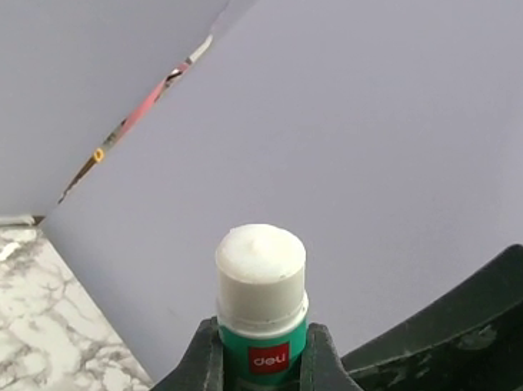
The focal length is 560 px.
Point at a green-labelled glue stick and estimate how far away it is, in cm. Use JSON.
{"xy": [260, 259], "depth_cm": 10.8}
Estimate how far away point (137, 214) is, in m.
0.880
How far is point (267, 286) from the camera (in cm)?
10.7
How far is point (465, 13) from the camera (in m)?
0.720
